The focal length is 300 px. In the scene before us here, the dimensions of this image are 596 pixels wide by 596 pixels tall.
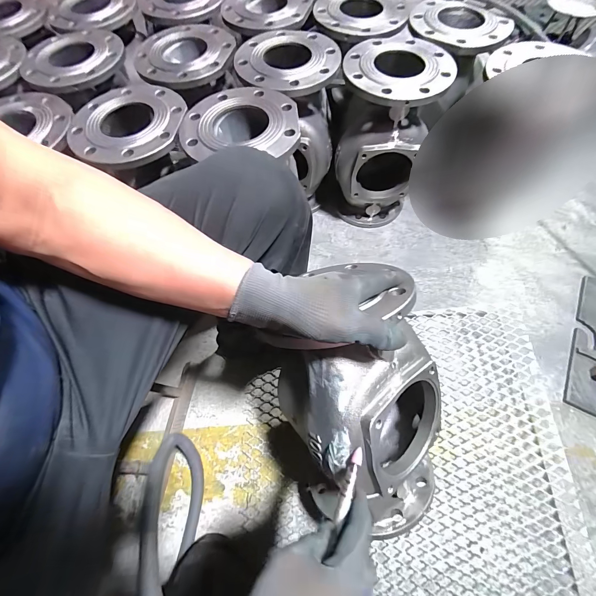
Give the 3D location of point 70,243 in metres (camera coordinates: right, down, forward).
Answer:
(-0.193, -0.046, 0.255)

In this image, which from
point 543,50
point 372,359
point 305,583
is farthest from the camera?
point 543,50

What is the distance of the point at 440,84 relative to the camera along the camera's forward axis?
0.552 metres

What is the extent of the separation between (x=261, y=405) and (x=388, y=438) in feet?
0.956

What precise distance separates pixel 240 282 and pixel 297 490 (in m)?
0.514

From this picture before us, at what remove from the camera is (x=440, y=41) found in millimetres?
598

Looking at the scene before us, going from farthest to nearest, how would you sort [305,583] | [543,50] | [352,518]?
[543,50] → [352,518] → [305,583]

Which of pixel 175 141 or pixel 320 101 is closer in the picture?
pixel 175 141

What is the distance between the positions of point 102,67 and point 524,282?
109.1 centimetres

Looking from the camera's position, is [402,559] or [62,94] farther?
[62,94]

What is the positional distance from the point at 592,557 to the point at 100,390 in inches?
31.53

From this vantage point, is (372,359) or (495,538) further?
(495,538)

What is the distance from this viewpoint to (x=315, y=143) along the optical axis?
0.679 m

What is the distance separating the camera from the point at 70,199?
244 mm

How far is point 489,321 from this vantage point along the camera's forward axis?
676 mm

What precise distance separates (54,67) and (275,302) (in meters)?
0.754

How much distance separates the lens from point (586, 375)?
65.7 cm

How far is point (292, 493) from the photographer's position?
59.7cm

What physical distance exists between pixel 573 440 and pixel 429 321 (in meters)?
0.363

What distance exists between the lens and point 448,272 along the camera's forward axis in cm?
79.3

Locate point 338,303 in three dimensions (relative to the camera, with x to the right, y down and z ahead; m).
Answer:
(0.038, 0.005, 0.282)

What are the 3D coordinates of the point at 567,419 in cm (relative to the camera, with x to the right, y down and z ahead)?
(57.4, 25.8, 64.1)

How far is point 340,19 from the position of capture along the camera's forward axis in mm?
646
